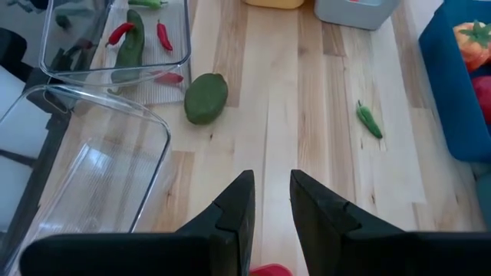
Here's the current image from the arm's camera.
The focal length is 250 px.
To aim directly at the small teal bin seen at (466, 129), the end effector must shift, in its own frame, down.
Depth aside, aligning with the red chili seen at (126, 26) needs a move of 190mm left and 85mm up.
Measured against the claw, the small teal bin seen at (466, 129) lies right.
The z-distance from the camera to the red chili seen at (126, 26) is 360mm.
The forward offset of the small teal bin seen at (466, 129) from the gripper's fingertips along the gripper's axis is 218mm.
